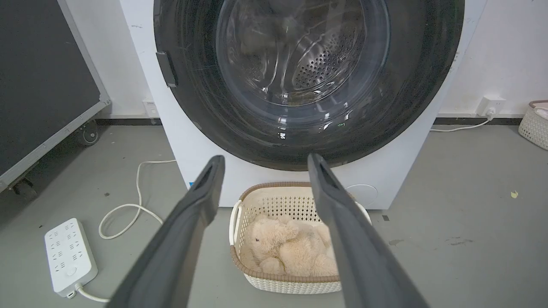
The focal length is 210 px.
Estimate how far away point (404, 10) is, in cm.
30.7
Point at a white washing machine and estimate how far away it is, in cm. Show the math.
Pixel: (299, 77)
Opposite edges: (156, 104), (441, 104)
Size in pixels = 441 - 156 = 285 px
Actual size ≈ 59.3 cm
Depth = focal length * actual size / size in pixels = 210 * 59.3 / 285 = 43.7 cm
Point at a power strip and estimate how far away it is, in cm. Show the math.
Pixel: (73, 268)
Opposite edges: (49, 265), (90, 251)
Size in pixels = sqrt((90 - 49)^2 + (265 - 251)^2) = 43 px
Actual size ≈ 11.4 cm
Depth = focal length * actual size / size in pixels = 210 * 11.4 / 43 = 55.7 cm
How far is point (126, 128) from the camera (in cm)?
114.6
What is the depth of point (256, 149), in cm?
46.0
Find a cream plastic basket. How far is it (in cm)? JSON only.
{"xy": [272, 199], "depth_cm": 58.6}
